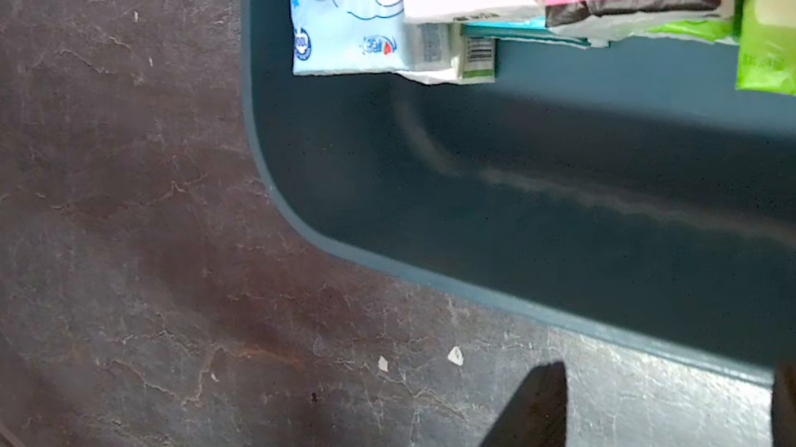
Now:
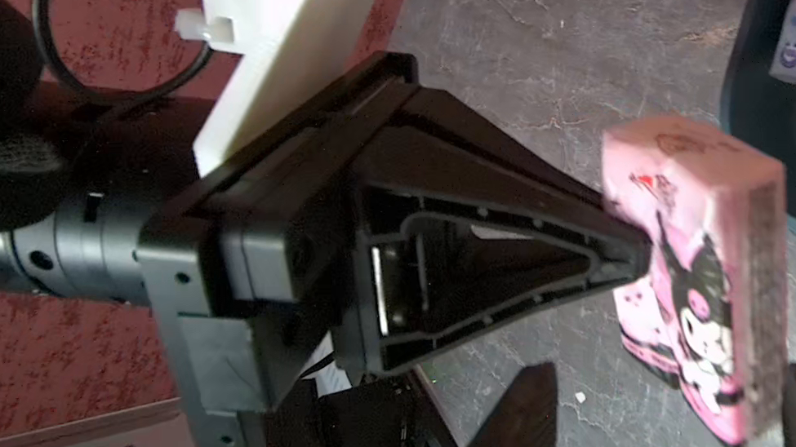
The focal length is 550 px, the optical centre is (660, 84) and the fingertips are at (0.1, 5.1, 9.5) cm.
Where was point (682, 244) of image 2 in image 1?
out of view
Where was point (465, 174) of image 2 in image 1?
out of view
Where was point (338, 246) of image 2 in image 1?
out of view
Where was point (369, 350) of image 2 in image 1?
out of view
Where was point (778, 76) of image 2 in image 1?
[307, 73]
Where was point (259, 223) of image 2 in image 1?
out of view
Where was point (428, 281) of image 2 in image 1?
out of view
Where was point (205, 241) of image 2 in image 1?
out of view
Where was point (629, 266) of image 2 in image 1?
out of view
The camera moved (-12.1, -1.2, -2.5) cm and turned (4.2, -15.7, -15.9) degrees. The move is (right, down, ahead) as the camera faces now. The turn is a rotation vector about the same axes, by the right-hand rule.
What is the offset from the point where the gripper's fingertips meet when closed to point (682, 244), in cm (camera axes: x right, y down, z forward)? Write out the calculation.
Same point in image 1: out of view, so can't triangulate
Estimated depth ~ 13.8 cm
Right of the camera ~ 0.5 cm
Down from the camera ~ 3.8 cm
Offset = (right, down, depth) - fingertips = (0.5, 3.8, 13.8) - (0.1, 5.1, 9.5) = (0.4, -1.3, 4.3) cm
Is that point where the fingertips would close? no
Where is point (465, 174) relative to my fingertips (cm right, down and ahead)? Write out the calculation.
Same point in image 1: out of view, so can't triangulate
Estimated depth ~ 14.5 cm
Right of the camera ~ -5.1 cm
Down from the camera ~ 2.2 cm
Offset = (right, down, depth) - fingertips = (-5.1, 2.2, 14.5) - (0.1, 5.1, 9.5) = (-5.2, -2.9, 5.0) cm
Is that point where the fingertips would close? no
